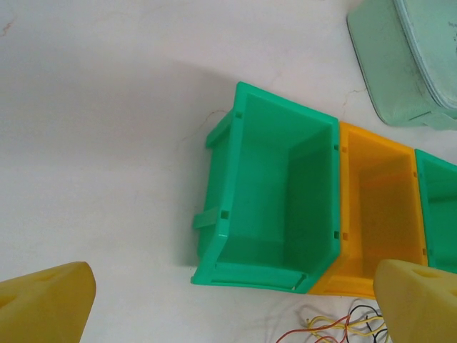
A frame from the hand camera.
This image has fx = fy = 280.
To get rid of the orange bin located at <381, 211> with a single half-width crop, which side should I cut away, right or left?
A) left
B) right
B) right
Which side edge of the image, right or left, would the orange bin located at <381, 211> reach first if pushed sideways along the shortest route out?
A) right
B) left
A) right
